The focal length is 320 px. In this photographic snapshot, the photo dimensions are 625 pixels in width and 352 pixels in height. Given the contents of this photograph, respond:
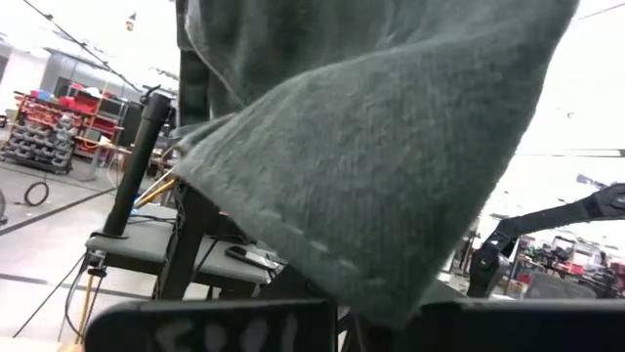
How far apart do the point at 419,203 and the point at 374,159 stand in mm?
13

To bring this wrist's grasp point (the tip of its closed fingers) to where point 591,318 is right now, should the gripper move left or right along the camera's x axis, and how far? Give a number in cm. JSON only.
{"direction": "right", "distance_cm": 2.2}

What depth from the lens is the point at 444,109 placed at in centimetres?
6.5

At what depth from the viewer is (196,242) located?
49.4 centimetres

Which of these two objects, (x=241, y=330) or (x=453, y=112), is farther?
(x=453, y=112)

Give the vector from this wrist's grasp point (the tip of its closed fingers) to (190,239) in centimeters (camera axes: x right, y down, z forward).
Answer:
(-20.3, 7.4, 37.8)

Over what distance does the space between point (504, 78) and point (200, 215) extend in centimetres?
48.1

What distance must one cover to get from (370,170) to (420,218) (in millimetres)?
14

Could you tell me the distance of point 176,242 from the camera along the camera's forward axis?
0.484 meters

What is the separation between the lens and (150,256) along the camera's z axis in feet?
2.591

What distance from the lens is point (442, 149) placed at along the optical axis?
64 mm

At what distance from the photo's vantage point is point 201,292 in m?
0.835

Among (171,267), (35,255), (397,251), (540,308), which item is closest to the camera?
(540,308)

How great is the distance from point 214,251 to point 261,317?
0.966m

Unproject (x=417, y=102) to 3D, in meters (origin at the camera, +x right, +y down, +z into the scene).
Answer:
(0.021, -0.016, 0.066)

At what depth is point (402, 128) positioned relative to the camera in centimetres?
6.6

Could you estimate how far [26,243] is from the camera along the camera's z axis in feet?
8.188

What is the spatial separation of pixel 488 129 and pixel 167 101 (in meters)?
0.877

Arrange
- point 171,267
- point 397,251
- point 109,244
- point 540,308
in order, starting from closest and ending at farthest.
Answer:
1. point 540,308
2. point 397,251
3. point 171,267
4. point 109,244

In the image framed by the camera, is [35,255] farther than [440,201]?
Yes

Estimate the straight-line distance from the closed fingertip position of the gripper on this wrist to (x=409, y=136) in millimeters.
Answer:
53

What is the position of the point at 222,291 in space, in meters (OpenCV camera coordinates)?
(-0.247, 0.299, 0.836)

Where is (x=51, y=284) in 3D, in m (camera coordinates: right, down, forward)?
(-1.775, 0.706, 2.101)

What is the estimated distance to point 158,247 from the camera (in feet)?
2.742

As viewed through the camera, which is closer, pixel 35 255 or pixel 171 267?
pixel 171 267

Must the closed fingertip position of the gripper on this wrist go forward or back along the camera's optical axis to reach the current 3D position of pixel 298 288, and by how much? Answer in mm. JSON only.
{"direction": "back", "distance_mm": 47}
